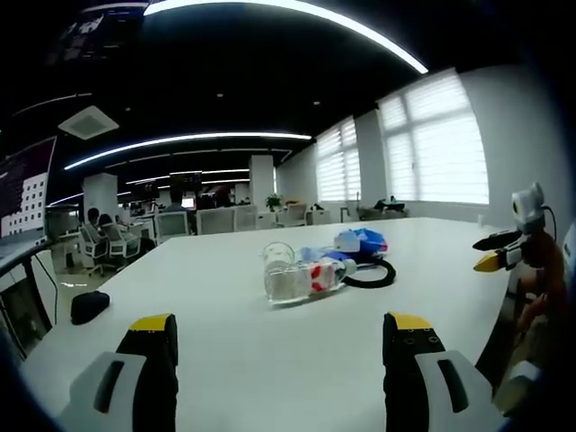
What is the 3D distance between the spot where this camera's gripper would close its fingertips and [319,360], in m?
0.104

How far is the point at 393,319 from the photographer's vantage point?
3.37 inches

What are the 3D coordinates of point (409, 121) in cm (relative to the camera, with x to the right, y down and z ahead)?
(186.1, -160.6, 204.4)

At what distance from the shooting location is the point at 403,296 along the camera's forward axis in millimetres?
267

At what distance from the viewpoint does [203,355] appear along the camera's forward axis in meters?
0.170

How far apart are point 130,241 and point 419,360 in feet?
10.795

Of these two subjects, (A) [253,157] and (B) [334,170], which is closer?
(B) [334,170]

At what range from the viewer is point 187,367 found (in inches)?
5.69

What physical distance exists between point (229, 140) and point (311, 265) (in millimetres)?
5354

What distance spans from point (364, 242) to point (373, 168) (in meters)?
3.062

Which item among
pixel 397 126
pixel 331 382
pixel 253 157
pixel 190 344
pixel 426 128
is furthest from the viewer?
pixel 253 157

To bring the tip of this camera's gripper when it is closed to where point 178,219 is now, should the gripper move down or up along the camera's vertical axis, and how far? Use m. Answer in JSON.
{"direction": "up", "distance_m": 0.175}

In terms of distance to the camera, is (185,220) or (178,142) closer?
(185,220)

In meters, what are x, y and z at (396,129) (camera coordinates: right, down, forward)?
(1.771, -1.572, 2.319)

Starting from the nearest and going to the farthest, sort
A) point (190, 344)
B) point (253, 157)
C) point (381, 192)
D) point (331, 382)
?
point (331, 382) → point (190, 344) → point (381, 192) → point (253, 157)

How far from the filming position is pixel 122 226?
215.0 cm

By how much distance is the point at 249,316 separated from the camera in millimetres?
260

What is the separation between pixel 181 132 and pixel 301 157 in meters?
3.712

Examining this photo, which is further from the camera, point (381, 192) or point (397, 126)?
point (381, 192)

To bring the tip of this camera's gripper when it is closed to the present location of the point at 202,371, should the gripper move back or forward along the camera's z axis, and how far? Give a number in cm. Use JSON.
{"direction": "forward", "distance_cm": 1.9}

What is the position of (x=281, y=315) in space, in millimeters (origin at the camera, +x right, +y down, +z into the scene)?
(-4, 128, 262)

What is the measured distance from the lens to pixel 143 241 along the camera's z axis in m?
2.637

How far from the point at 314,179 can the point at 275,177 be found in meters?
1.480

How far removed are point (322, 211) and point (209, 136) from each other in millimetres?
3106

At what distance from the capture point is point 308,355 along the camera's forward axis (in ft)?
0.573

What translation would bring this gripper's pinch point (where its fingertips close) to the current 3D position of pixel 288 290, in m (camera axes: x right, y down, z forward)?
(0.010, 0.048, 0.173)

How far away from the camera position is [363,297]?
0.291m
